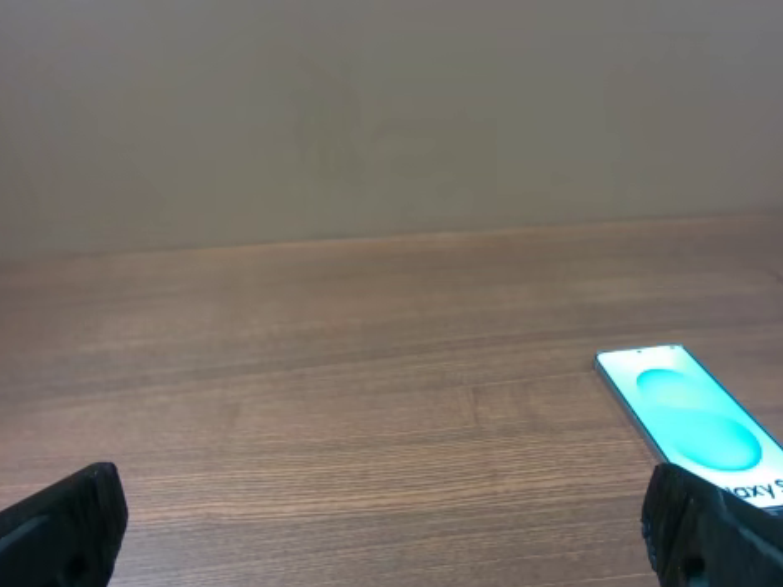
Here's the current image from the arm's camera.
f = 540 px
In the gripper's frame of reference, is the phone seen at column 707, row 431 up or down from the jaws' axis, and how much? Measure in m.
Down 0.140 m.
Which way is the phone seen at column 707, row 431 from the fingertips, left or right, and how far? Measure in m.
Right 0.191 m.
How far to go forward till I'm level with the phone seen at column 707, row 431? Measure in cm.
18.5 cm.
